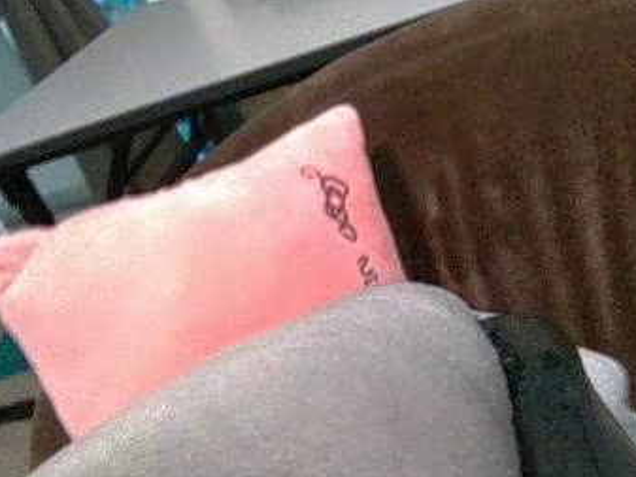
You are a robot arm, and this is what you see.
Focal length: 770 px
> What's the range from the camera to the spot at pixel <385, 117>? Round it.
0.62 metres
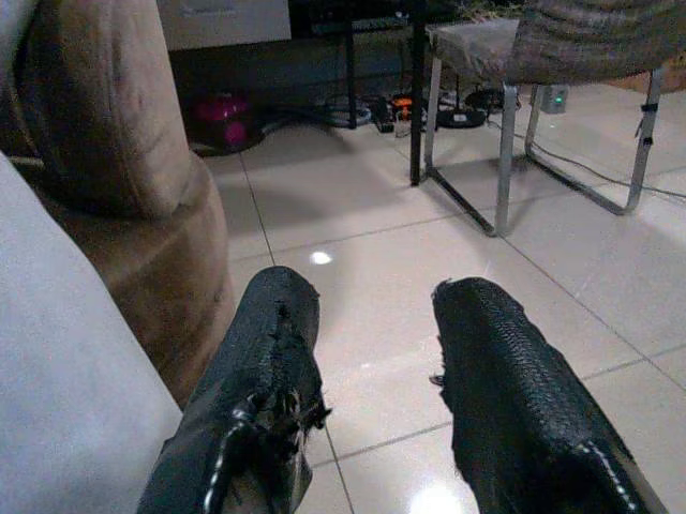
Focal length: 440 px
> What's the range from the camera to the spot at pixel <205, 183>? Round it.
0.67 metres
